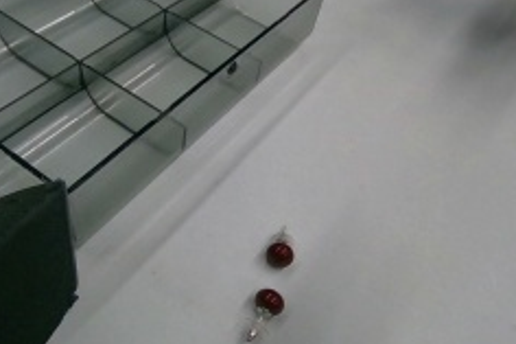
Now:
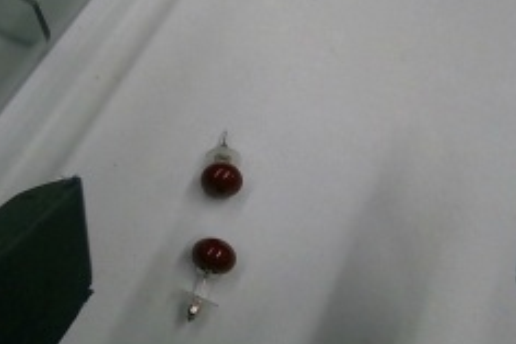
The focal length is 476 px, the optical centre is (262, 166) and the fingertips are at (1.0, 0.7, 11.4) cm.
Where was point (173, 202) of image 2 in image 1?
[244, 265]
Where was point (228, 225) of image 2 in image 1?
[281, 285]
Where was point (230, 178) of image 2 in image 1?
[286, 254]
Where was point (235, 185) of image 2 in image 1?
[288, 259]
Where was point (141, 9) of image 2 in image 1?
[237, 142]
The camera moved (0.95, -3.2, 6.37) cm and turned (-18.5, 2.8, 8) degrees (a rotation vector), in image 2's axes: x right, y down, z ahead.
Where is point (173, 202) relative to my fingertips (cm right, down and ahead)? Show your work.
In image 1: (244, 265)
Lens distortion: small
Corrected for the turn = (244, 265) rotated by (18.5, -2.8, -8) degrees = (224, 113)
Disparity in y = 113 − 202 = -89 px
Pixels from centre = 113 − 166 = -53 px
Depth = (focal length × move down − pixels from centre × move ahead) ÷ disparity = (476 × (-3.2) − (-53) × 6.37) ÷ (-89) = (-1523.2 − (-337.61)) ÷ (-89) = -1185.59 ÷ (-89) = 13.3 cm
Right of the camera = (x − centre x) × depth ÷ focal length = (173 − 262) × 13.3 ÷ 476 = -2.5 cm
Down from the camera = (y − centre y) × depth ÷ focal length = (202 − 166) × 13.3 ÷ 476 = 1.0 cm
From the fingertips = (right, down, depth) − fingertips = (-2.5, 1.0, 13.3) − (1.0, 0.7, 11.4) = (-3.5, 0.3, 1.9) cm
Between the fingers? no
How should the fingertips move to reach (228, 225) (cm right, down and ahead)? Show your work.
In image 1: (281, 285)
Lens distortion: small
Corrected for the turn = (281, 285) rotated by (18.5, -2.8, -8) degrees = (263, 127)
Disparity in y = 127 − 225 = -98 px
Pixels from centre = 127 − 166 = -39 px
Depth = (focal length × move down − pixels from centre × move ahead) ÷ disparity = (476 × (-3.2) − (-39) × 6.37) ÷ (-98) = (-1523.2 − (-248.43)) ÷ (-98) = -1274.77 ÷ (-98) = 13.0 cm
Right of the camera = (x − centre x) × depth ÷ focal length = (228 − 262) × 13.0 ÷ 476 = -0.9 cm
Down from the camera = (y − centre y) × depth ÷ focal length = (225 − 166) × 13.0 ÷ 476 = 1.6 cm
From the fingertips = (right, down, depth) − fingertips = (-0.9, 1.6, 13.0) − (1.0, 0.7, 11.4) = (-1.9, 0.9, 1.6) cm
Between the fingers? maybe
